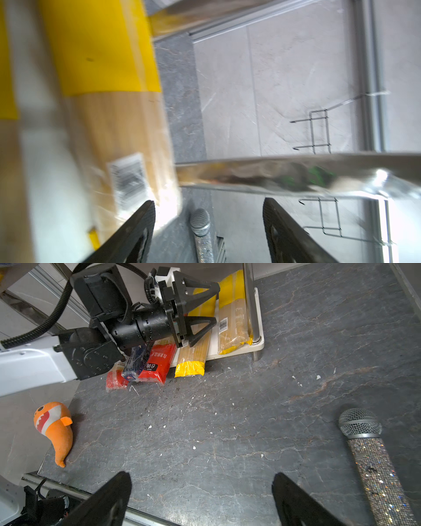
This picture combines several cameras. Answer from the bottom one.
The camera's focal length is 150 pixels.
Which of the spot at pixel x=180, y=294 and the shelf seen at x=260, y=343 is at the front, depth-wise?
Pretty sure it's the spot at pixel x=180, y=294.
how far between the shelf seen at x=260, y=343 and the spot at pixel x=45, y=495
Just about 809 mm.
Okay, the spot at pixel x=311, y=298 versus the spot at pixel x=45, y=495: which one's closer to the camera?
Going with the spot at pixel x=311, y=298.
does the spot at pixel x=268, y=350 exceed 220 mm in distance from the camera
Yes.
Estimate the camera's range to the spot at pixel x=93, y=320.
Roughly 227 mm.
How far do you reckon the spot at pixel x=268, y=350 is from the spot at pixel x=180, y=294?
The distance is about 273 mm.
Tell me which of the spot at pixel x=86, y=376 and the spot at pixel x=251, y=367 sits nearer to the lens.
The spot at pixel x=86, y=376.
